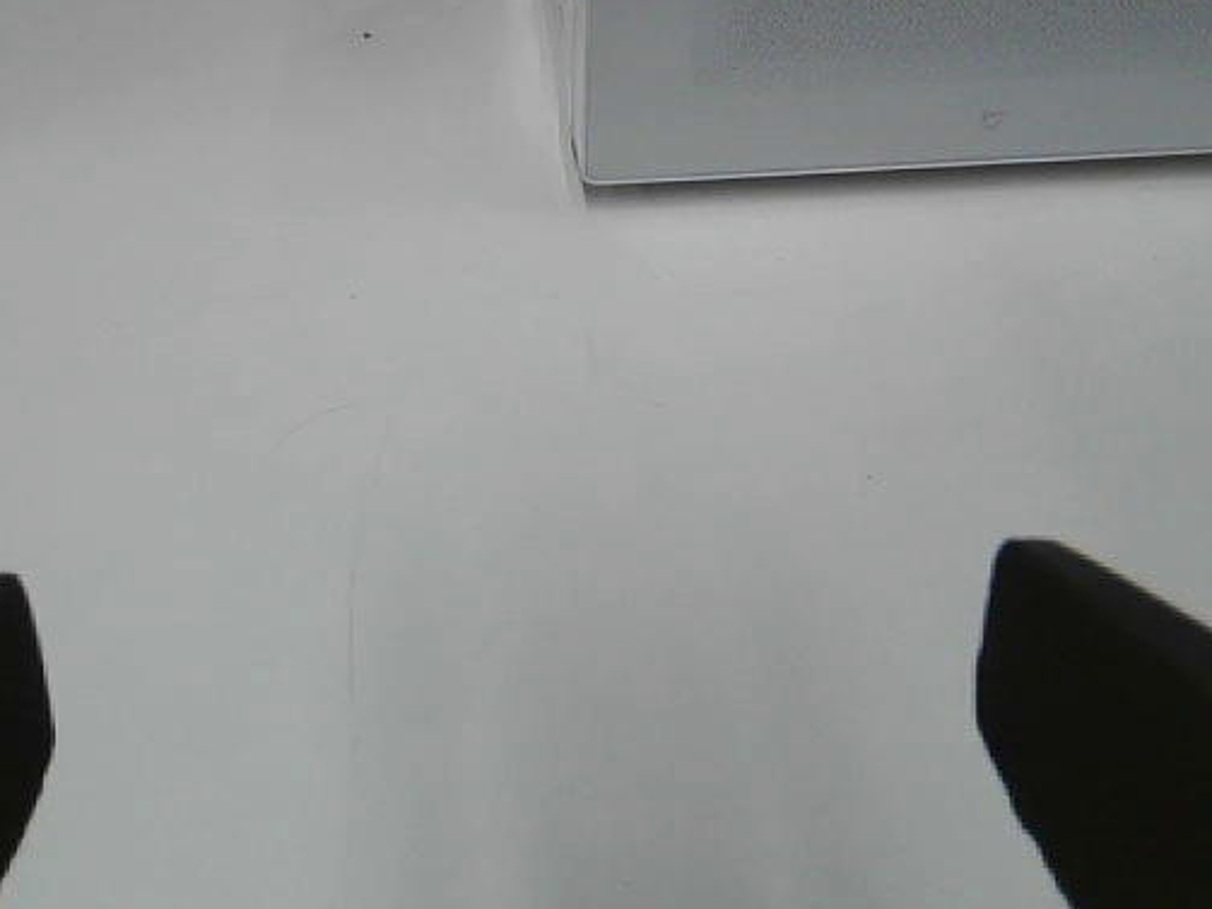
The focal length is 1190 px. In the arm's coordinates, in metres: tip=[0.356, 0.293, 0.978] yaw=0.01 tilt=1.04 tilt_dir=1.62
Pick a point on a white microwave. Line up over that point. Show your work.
White microwave: at (779, 13)
Where the gripper would land: below the image
Error right in the image ≈ 0.099 m
Error up in the image ≈ 0.357 m
Image right, in the arm's axes = (cos(yaw), sin(yaw)) = (cos(0.01), sin(0.01)) = (1.000, 0.010)
Image up, in the arm's axes = (-sin(yaw), cos(yaw)) = (-0.010, 1.000)
Move = error right × image right + error up × image up = 0.099 × (1.000, 0.010) + 0.357 × (-0.010, 1.000) = (0.095, 0.358) m
Goal = tip + move = (0.356, 0.293) + (0.095, 0.358) = (0.451, 0.651) m
Length of the move = √(0.095² + 0.358²) = 0.370 m
Already lined up (within 0.02 m)? 0.370 ≥ 0.02, so no
